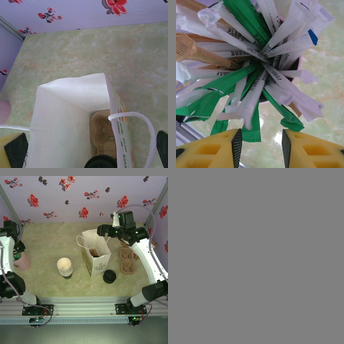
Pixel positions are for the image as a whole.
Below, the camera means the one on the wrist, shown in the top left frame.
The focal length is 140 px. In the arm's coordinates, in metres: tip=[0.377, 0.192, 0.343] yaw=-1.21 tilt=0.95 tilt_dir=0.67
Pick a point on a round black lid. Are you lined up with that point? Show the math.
Round black lid: pixel (100, 162)
Spot straight below the gripper: (141, 145)
Error right in the image ≈ -0.069 m
Error up in the image ≈ -0.031 m
Image right, in the arm's axes = (cos(yaw), sin(yaw)) = (cos(-1.21), sin(-1.21)) = (0.353, -0.936)
Image up, in the arm's axes = (-sin(yaw), cos(yaw)) = (0.936, 0.353)
Move = error right · image right + error up · image up = -0.069 · (0.353, -0.936) + (-0.031) · (0.936, 0.353) = (-0.053, 0.054) m
Goal = tip + move = (0.377, 0.192) + (-0.053, 0.054) = (0.324, 0.246) m
Distance to move = √((-0.053)² + 0.054²) = 0.076 m
Lined up (within 0.02 m)? 0.076 ≥ 0.02, so no
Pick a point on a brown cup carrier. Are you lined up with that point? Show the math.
Brown cup carrier: pixel (106, 131)
Spot straight below the gripper: (141, 145)
Error right in the image ≈ -0.091 m
Error up in the image ≈ 0.043 m
Image right, in the arm's axes = (cos(yaw), sin(yaw)) = (cos(-1.21), sin(-1.21)) = (0.353, -0.936)
Image up, in the arm's axes = (-sin(yaw), cos(yaw)) = (0.936, 0.353)
Move = error right · image right + error up · image up = -0.091 · (0.353, -0.936) + 0.043 · (0.936, 0.353) = (0.008, 0.100) m
Goal = tip + move = (0.377, 0.192) + (0.008, 0.100) = (0.385, 0.292) m
Distance to move = √(0.008² + 0.100²) = 0.100 m
Lined up (within 0.02 m)? 0.100 ≥ 0.02, so no
